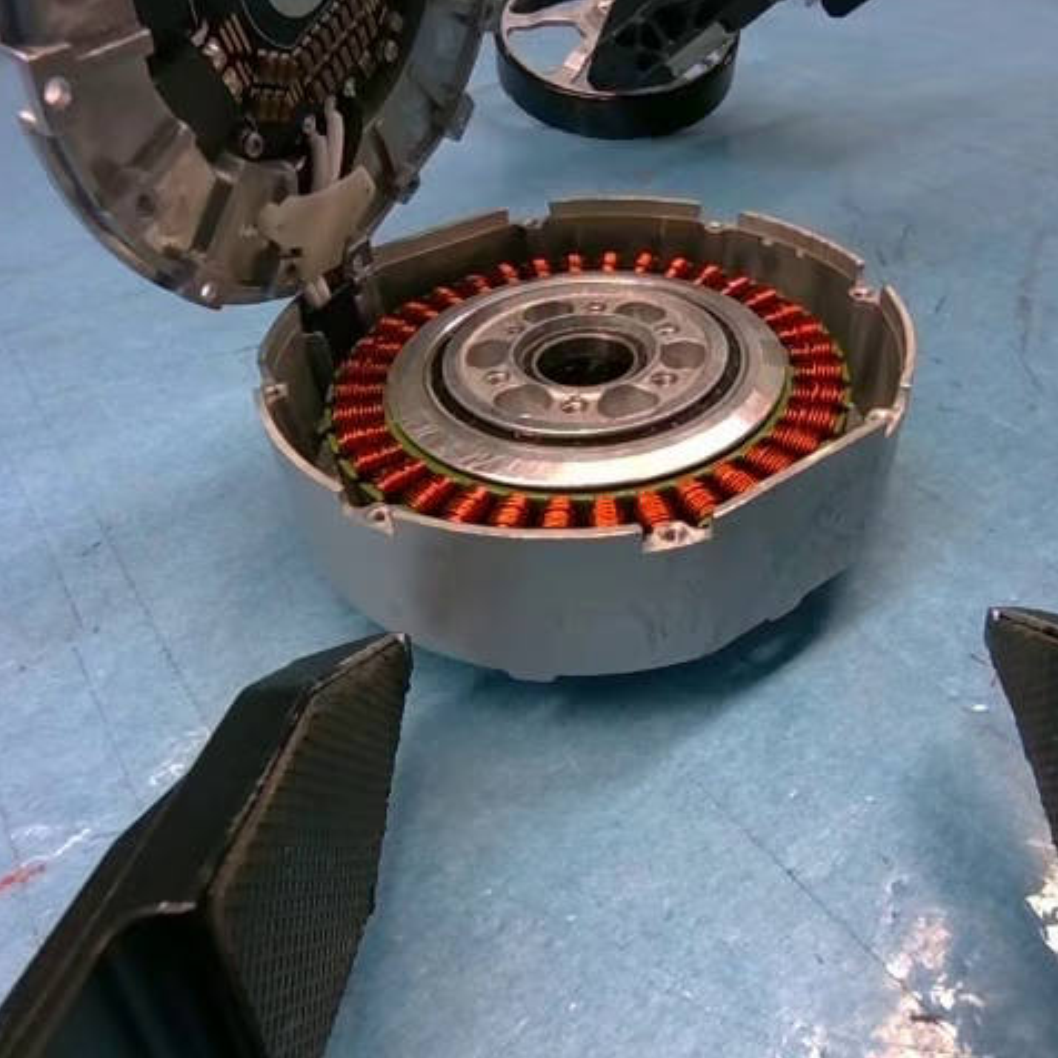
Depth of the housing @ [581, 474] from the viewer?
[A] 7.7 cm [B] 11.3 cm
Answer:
[B] 11.3 cm
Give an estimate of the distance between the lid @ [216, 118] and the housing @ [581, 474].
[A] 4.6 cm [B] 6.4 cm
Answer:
[B] 6.4 cm
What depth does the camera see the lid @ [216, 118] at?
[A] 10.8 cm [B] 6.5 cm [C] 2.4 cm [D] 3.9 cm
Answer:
[A] 10.8 cm
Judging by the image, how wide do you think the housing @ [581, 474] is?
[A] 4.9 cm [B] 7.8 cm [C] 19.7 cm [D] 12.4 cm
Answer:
[B] 7.8 cm
